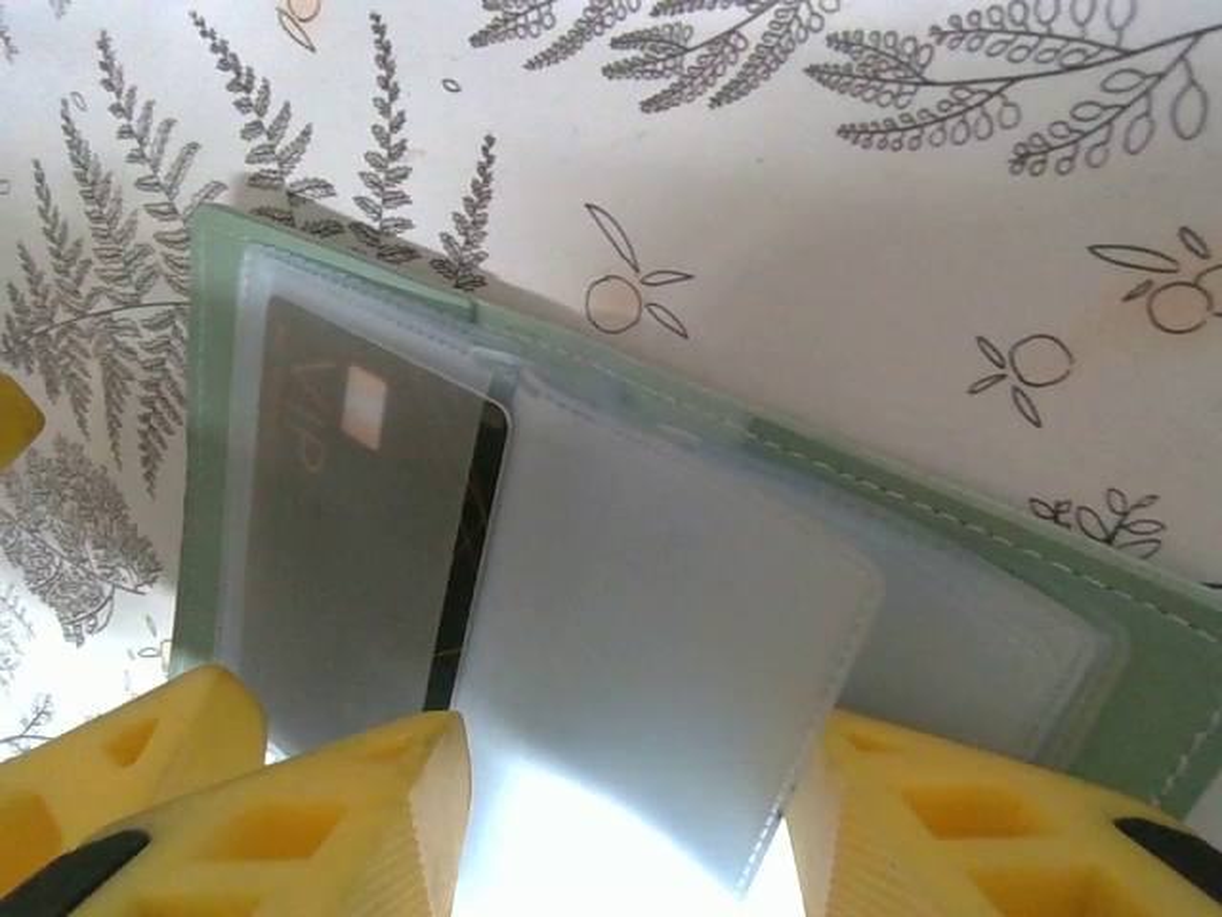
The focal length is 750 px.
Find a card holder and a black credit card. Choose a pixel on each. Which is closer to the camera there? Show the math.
Card holder: pixel (1020, 640), depth ~ 8.2 cm
Black credit card: pixel (379, 457), depth ~ 11.5 cm
Comparison: 8.2 < 11.5
Closer: card holder
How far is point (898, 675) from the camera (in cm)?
8.8
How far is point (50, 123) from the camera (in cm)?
15.6
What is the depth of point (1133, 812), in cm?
6.4
